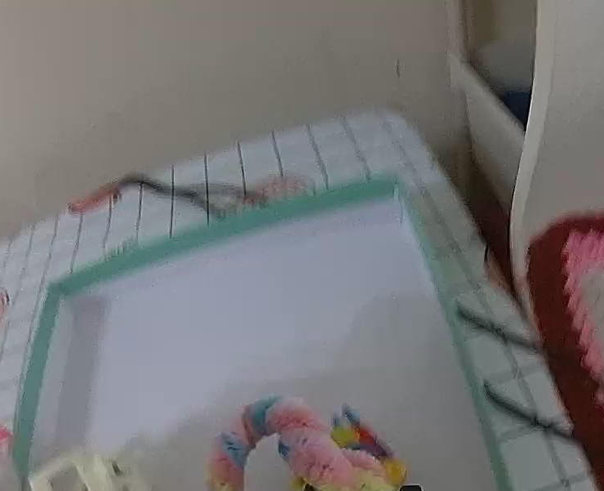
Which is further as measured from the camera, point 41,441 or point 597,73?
point 41,441

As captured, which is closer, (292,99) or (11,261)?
(11,261)

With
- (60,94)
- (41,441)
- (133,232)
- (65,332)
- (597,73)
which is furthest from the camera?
(60,94)

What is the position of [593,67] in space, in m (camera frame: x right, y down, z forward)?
(0.113, -0.080, 0.171)

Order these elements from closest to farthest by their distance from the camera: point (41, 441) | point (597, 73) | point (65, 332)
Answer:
point (597, 73) → point (41, 441) → point (65, 332)

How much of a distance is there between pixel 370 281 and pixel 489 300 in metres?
0.064

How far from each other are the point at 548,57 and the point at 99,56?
1.308 feet

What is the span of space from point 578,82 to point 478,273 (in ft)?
0.404

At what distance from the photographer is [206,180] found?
394mm

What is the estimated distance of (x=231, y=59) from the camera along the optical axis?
454 mm

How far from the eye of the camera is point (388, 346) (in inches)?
9.18

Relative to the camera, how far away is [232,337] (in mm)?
263

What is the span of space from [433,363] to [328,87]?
1.110 feet

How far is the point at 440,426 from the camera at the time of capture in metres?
0.197

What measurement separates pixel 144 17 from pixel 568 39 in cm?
37.2

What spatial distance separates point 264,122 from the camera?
1.633 ft

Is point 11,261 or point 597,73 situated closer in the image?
point 597,73

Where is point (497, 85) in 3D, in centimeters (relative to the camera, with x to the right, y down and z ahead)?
(18.8, -17.0, 46.1)

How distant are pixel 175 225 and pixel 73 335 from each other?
0.357ft

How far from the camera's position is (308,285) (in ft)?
0.900

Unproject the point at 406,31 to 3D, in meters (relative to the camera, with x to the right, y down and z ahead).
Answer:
(0.093, -0.211, 0.447)

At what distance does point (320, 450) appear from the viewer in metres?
0.105

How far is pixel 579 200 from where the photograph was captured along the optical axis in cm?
22.2
